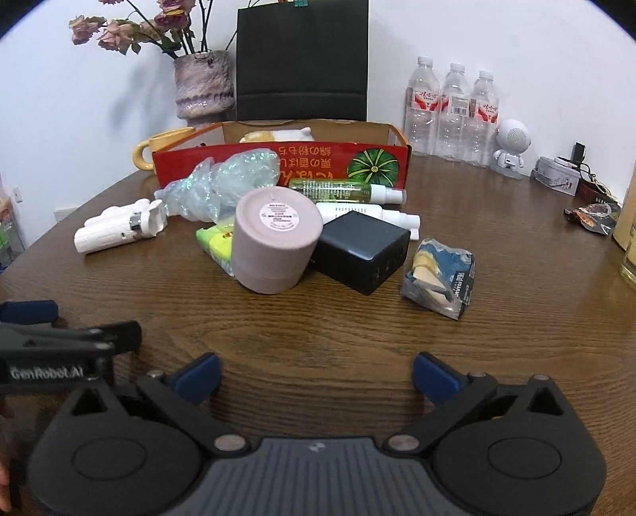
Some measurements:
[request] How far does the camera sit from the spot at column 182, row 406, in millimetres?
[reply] ~68mm.
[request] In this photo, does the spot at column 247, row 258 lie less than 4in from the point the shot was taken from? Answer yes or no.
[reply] No.
